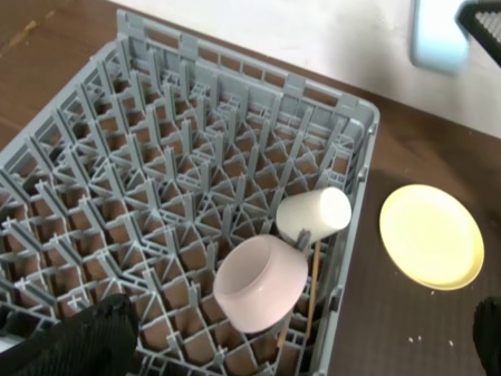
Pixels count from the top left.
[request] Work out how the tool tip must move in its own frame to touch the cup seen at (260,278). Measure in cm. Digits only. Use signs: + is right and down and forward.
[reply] [-4.4, 19.1, 24.1]
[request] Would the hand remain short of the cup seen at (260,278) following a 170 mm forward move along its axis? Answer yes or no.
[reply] Yes.
